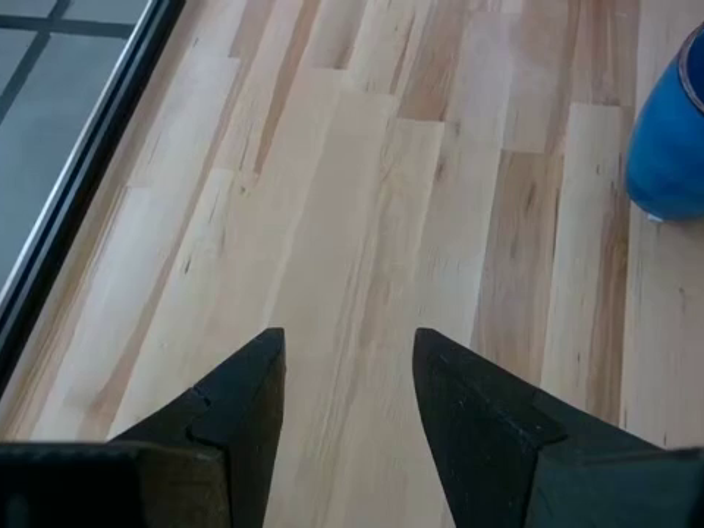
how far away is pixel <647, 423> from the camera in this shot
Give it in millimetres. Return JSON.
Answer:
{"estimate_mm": 285}
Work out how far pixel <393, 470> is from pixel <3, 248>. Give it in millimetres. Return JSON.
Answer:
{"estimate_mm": 1584}
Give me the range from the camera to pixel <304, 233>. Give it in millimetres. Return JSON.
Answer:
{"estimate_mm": 353}
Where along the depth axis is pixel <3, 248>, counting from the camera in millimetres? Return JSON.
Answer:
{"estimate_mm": 1395}
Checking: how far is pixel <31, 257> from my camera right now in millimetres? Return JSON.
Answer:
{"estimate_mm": 353}
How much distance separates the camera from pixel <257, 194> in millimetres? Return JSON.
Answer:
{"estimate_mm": 371}
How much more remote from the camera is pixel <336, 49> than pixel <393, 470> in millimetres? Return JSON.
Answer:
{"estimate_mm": 131}
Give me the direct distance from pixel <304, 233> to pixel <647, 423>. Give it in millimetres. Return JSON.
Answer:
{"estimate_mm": 244}
